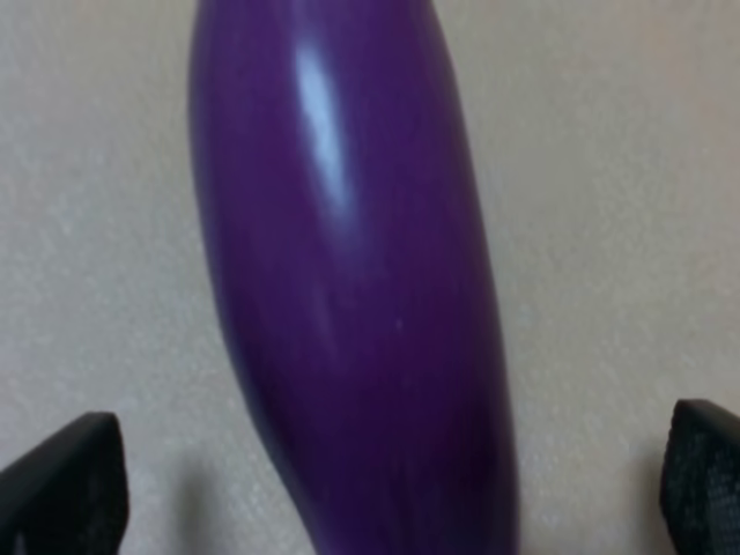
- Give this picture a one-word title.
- Eggplant
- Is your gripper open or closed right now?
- It is open.
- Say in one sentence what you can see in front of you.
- A shiny purple eggplant lies on a pale speckled surface, with a dark gripper finger at each lower corner of the view.
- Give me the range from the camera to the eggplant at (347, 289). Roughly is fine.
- The distance between the lens and the eggplant at (347, 289) is 4 inches.
